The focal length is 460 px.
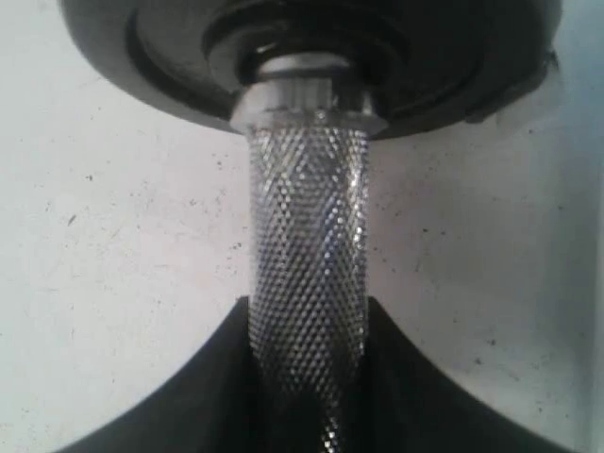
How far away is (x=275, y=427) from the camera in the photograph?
0.280 ft

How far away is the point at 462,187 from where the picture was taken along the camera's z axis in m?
0.128

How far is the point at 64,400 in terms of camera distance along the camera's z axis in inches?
6.89

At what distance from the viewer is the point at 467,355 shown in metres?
0.128

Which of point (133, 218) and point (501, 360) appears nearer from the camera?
point (501, 360)

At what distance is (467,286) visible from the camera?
0.419 feet

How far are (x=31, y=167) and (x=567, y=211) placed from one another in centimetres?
18.3

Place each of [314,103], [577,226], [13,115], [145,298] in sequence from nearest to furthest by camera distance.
[314,103] → [577,226] → [145,298] → [13,115]

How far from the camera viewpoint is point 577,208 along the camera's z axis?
119 millimetres

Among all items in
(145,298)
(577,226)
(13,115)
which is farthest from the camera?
(13,115)

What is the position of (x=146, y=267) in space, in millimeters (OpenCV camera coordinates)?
(-53, 22, 162)

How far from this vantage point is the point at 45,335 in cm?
17.8

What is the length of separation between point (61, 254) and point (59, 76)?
0.066m

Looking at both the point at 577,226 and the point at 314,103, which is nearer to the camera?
the point at 314,103

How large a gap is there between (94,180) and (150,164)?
0.025m

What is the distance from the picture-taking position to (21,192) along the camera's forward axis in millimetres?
183

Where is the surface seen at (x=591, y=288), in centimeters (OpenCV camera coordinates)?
(7.3, 2.1, 11.8)

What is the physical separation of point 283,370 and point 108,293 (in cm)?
10.7

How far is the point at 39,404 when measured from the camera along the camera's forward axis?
0.588 feet

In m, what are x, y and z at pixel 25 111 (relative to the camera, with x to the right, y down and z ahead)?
(-0.107, -0.036, 0.183)

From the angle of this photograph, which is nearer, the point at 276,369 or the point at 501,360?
the point at 276,369

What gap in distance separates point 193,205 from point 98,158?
0.043 m

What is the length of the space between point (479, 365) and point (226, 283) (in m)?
0.079
